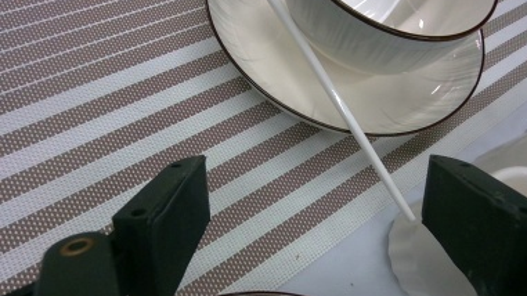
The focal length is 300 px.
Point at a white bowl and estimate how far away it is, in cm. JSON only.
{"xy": [382, 28], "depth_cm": 12.8}
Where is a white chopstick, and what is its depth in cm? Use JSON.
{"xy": [277, 6], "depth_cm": 16.6}
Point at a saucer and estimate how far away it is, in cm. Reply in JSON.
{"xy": [400, 103], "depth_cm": 19.6}
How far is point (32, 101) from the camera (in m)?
0.16
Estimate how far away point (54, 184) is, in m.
0.15
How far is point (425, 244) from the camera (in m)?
0.13
